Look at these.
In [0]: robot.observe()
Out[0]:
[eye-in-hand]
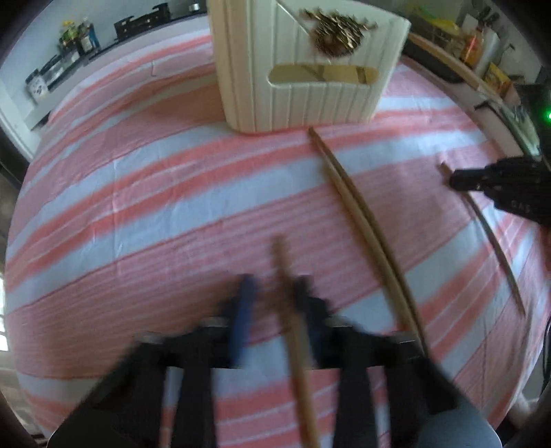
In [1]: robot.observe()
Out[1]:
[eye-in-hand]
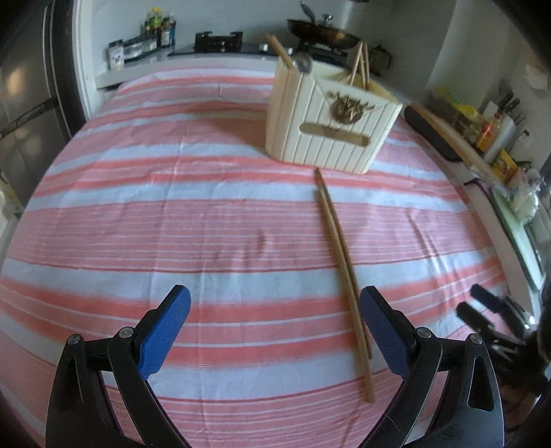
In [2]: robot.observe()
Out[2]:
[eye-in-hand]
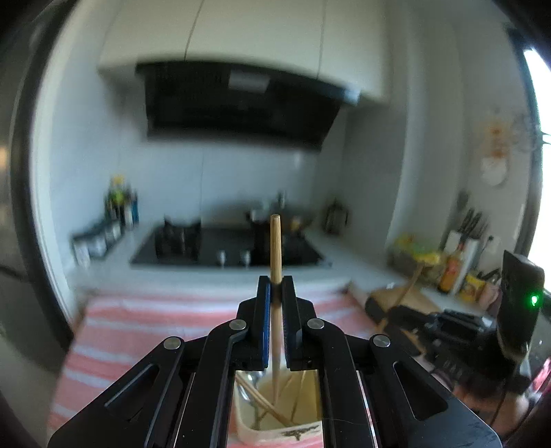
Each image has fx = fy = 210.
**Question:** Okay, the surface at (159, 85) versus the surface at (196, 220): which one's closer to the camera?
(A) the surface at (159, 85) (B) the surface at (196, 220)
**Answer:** (A)

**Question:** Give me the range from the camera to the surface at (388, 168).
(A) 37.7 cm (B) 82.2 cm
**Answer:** (B)

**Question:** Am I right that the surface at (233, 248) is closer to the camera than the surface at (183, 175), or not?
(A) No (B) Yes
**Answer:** (B)

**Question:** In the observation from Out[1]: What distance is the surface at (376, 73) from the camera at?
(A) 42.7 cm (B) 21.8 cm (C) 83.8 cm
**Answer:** (C)

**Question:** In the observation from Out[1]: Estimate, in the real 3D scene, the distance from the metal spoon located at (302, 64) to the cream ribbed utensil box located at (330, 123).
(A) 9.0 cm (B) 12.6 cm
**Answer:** (B)

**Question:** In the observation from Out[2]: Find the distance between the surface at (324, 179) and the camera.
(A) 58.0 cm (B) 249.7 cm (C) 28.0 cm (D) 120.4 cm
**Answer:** (D)

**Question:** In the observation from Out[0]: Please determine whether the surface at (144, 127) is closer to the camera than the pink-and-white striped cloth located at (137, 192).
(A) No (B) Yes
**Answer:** (A)

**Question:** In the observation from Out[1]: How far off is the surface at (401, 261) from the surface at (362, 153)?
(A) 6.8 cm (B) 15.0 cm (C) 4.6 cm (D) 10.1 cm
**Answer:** (B)

